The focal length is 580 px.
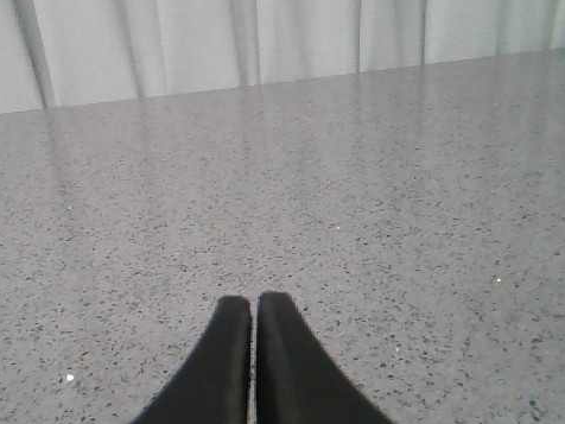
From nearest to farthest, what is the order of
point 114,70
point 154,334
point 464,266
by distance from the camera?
point 154,334 → point 464,266 → point 114,70

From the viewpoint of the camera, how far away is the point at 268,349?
0.323 feet

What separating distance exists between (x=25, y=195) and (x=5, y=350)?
0.20 m

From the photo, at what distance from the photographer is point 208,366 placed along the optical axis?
0.09m

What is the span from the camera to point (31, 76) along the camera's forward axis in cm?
68.0

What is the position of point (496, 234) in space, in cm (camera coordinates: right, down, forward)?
(12.8, 1.3, 36.4)

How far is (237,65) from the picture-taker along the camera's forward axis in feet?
2.39

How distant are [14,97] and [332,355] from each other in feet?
1.88

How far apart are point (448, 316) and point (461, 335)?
0.01 meters

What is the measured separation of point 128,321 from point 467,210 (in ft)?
0.74

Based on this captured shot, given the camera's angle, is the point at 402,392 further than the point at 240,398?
Yes

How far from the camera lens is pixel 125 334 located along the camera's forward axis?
0.964 ft

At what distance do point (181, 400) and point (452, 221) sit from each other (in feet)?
1.08

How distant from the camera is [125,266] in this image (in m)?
0.35

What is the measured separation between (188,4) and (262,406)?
65.0cm

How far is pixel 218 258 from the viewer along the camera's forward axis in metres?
0.35

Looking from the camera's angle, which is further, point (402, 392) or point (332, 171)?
point (332, 171)

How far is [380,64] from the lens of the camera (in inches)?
29.82

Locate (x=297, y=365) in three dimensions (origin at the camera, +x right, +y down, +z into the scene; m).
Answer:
(0.002, 0.023, 0.090)

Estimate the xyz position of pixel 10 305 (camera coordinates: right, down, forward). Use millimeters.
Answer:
(-151, 52, 321)

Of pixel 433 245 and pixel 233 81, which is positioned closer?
pixel 433 245

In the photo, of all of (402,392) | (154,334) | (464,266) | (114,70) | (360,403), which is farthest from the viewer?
(114,70)

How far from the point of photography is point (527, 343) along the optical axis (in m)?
0.28
